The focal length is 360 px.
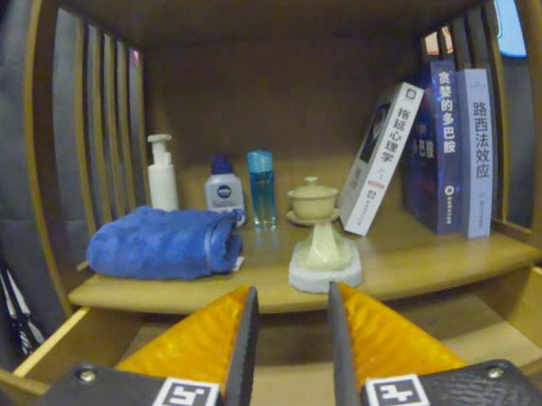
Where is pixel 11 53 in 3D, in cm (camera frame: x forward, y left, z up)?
(54.4, 56.0, 32.8)

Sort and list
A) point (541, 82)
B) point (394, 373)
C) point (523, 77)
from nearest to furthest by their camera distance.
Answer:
1. point (394, 373)
2. point (541, 82)
3. point (523, 77)

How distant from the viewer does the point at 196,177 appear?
0.635 metres

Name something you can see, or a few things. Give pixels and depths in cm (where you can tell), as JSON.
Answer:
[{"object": "stand", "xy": [326, 281]}, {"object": "white pump bottle", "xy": [161, 172], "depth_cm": 53.8}, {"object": "rolled blue towel", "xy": [163, 244], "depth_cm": 36.9}, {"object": "bench", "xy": [441, 257], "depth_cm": 37.5}]

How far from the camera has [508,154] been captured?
392mm

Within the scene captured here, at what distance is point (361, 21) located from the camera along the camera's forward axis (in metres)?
0.473

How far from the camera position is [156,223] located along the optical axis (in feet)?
1.355

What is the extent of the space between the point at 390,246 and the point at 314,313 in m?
0.148

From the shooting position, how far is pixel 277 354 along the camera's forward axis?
0.384 metres

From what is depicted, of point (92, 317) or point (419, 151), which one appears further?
point (419, 151)

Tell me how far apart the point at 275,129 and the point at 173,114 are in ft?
0.611

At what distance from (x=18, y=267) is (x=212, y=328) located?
0.748m

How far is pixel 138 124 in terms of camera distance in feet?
1.848

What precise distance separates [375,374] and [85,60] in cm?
45.9

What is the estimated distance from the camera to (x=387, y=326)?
0.369 feet

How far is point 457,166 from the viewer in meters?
0.429

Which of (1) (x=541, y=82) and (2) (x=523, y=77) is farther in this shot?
(2) (x=523, y=77)

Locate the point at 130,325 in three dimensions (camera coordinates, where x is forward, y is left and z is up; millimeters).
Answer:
(409, 177, -184)
